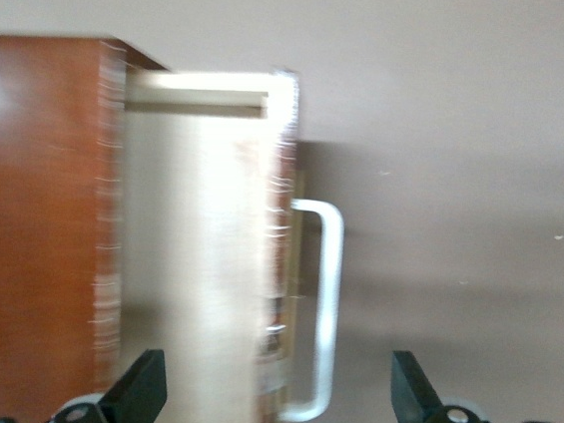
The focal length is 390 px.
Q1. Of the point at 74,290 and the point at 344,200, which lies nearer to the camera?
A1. the point at 74,290

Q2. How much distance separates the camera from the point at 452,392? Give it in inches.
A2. about 16.4 inches

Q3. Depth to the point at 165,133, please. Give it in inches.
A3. about 11.2 inches

